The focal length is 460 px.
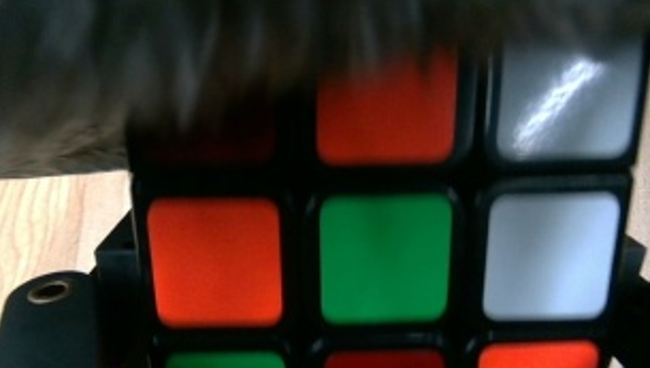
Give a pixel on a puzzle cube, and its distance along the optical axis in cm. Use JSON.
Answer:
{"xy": [382, 260], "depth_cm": 6.5}

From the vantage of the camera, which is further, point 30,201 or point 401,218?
point 30,201

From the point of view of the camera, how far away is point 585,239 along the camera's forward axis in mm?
64

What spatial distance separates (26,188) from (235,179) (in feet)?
0.512

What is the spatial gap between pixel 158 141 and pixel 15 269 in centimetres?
14.0

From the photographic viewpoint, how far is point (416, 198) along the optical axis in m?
0.063

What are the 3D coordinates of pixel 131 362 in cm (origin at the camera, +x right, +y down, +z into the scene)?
(-3.3, 3.0, 7.6)

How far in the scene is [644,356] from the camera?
6.8cm

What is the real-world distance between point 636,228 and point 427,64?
4.79 inches

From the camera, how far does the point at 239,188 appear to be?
0.205 ft

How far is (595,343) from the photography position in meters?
0.067

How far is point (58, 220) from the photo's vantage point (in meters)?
0.170

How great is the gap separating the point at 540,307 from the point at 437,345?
1.6 cm

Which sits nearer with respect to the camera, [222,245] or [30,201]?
[222,245]

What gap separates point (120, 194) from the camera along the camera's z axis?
0.172m

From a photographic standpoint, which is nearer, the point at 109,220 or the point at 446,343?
the point at 446,343

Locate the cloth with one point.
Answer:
(188, 52)

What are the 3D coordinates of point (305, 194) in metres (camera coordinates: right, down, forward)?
(-0.003, 0.002, 0.063)

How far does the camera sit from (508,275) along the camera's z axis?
65 millimetres
